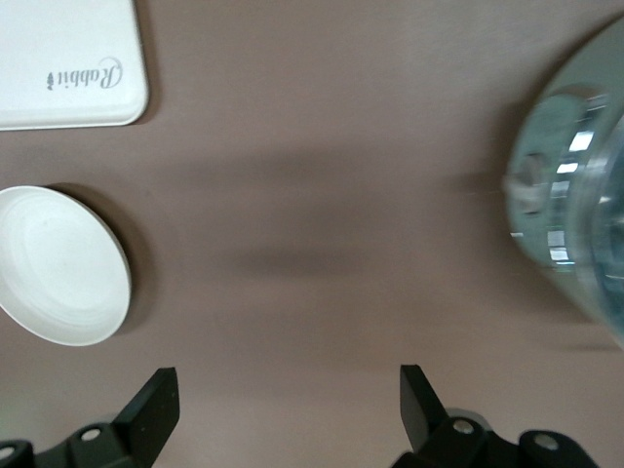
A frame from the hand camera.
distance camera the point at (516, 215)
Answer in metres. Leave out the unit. 0.276
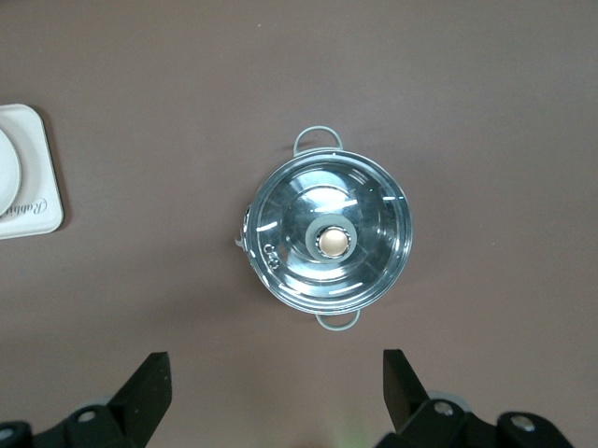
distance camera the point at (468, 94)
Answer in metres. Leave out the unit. 0.617
